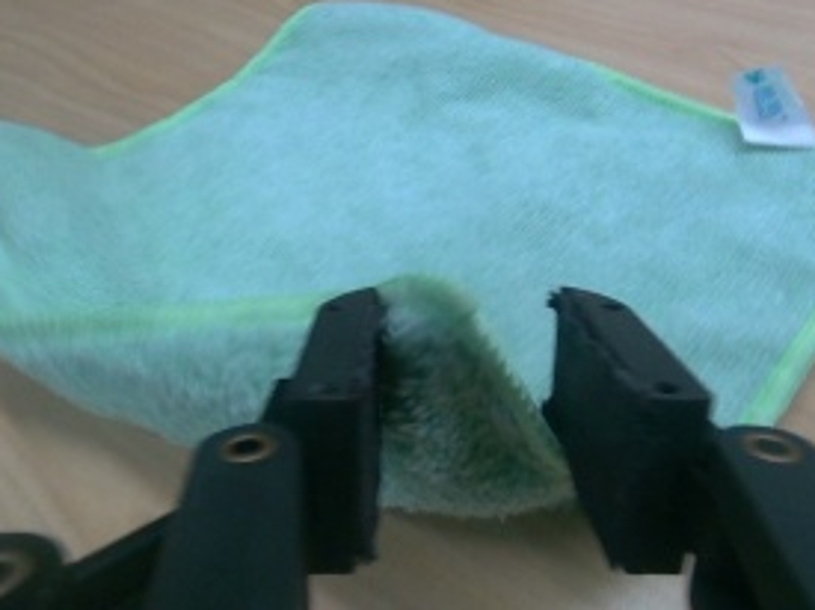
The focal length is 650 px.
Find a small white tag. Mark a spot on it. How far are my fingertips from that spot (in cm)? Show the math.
Where the fingertips would meet: at (464, 341), depth ~ 11.2 cm
Small white tag: at (774, 119), depth ~ 24.8 cm
Ahead = object depth - fingertip depth = 24.8 - 11.2 = 13.6 cm
Right of the fingertips ~ 13.1 cm
Down from the fingertips ~ -7.8 cm
Straight-line distance = sqrt(ahead**2 + right**2 + down**2) = sqrt(13.6**2 + 13.1**2 + (-7.8)**2) = 20.4 cm
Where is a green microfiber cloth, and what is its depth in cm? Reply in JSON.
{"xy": [425, 161], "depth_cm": 24.1}
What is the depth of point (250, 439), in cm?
7.0
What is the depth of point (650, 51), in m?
0.29
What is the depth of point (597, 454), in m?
0.09
